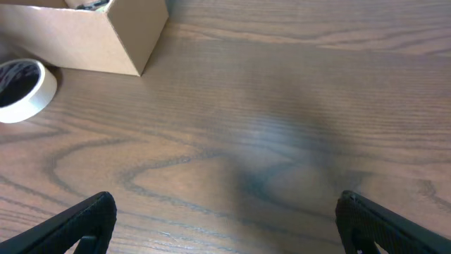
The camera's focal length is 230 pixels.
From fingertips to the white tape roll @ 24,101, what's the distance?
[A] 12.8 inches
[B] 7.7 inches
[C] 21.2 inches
[A] 12.8 inches

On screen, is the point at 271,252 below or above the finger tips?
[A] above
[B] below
[B] below

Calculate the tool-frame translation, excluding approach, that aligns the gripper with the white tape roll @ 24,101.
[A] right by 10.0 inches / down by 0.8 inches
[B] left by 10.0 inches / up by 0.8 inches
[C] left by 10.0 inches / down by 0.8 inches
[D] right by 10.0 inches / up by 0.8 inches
[C] left by 10.0 inches / down by 0.8 inches

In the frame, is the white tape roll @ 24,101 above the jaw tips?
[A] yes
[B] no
[A] yes

